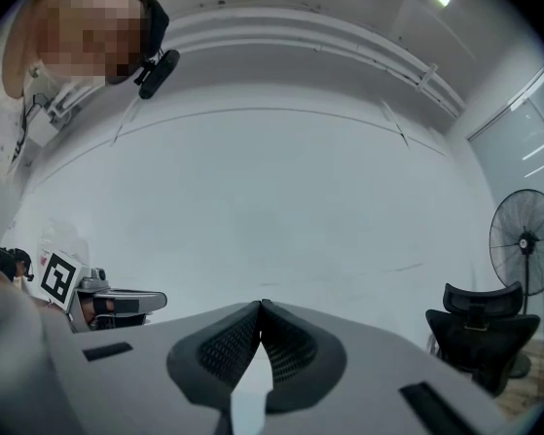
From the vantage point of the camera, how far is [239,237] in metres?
0.634

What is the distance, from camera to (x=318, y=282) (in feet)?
1.955

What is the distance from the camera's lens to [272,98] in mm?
934

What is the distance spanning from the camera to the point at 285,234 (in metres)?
0.654

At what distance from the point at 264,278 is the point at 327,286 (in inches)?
11.22

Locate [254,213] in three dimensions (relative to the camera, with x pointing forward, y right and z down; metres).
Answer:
(0.673, -0.081, -0.018)

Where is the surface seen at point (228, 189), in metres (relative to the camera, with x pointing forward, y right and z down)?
(0.700, -0.215, -0.141)

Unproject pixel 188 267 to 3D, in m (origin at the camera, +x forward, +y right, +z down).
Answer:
(0.575, -0.374, 0.219)

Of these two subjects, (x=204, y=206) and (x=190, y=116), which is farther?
(x=190, y=116)

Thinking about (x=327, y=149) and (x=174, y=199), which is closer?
(x=174, y=199)

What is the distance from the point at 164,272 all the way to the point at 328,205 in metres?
0.852

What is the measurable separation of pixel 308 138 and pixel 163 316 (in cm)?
122.8

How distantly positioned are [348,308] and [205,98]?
1.633m

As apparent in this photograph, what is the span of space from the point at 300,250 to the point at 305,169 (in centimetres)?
42.4

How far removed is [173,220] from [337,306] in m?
0.870

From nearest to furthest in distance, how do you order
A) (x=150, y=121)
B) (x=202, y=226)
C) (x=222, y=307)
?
1. (x=222, y=307)
2. (x=202, y=226)
3. (x=150, y=121)

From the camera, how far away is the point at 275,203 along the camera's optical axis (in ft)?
2.277

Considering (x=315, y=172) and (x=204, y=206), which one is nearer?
(x=204, y=206)

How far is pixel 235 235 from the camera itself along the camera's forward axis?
63.7 centimetres

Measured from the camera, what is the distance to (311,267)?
0.616m

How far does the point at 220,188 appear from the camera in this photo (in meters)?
0.699

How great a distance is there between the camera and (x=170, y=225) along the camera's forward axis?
24.59 inches

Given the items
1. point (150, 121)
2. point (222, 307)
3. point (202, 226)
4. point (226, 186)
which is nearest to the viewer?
point (222, 307)
